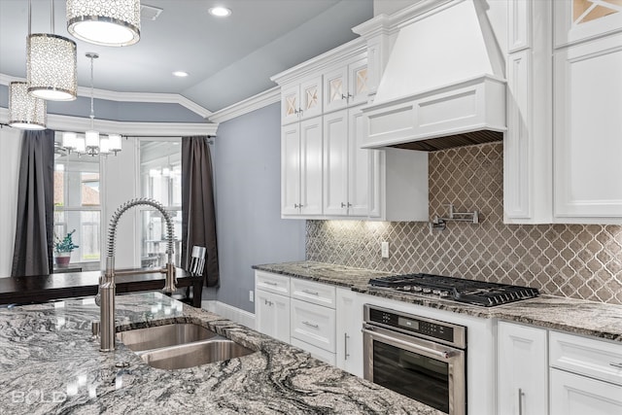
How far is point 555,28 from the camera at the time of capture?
2354mm

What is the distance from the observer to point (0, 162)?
5.25 m

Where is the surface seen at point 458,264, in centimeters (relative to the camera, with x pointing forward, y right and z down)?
(314, 99, 38)

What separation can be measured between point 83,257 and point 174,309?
434 centimetres

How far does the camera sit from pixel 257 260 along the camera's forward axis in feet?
17.7

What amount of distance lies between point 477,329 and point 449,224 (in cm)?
104

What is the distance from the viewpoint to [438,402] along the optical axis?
8.14 ft

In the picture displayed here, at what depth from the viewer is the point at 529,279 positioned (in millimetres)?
2723

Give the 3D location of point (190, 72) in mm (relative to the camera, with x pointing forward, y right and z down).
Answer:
(5191, -1331, -1498)

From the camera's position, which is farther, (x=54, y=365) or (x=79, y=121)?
(x=79, y=121)

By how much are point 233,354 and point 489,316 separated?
123 cm

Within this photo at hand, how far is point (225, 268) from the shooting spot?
6.10m

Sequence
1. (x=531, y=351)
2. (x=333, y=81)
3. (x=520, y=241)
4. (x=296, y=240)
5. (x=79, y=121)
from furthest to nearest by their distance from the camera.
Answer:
(x=79, y=121) → (x=296, y=240) → (x=333, y=81) → (x=520, y=241) → (x=531, y=351)

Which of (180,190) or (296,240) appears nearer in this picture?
(296,240)

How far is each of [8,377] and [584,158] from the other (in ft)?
8.15

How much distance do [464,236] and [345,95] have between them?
1.36m

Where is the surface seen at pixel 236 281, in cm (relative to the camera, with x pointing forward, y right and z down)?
(582, -92, 92)

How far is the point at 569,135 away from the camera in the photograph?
2.31m

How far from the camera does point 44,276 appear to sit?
4078 mm

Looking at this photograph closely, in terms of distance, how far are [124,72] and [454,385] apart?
4.64m

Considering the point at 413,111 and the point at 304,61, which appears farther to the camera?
the point at 304,61

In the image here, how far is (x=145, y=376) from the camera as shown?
1.35 meters

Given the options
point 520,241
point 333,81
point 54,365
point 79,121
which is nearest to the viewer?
point 54,365
